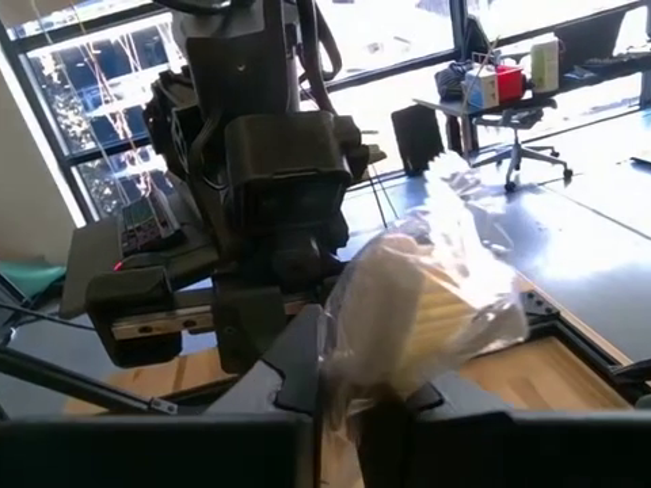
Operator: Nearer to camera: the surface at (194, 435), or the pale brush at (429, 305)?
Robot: The surface at (194, 435).
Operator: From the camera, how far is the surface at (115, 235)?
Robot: About 1135 mm.
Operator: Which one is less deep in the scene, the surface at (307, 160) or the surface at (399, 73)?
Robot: The surface at (307, 160).
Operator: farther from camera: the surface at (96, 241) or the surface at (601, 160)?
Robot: The surface at (601, 160).
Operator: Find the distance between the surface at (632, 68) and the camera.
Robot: About 2111 mm.
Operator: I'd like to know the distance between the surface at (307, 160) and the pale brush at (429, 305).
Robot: About 122 mm.
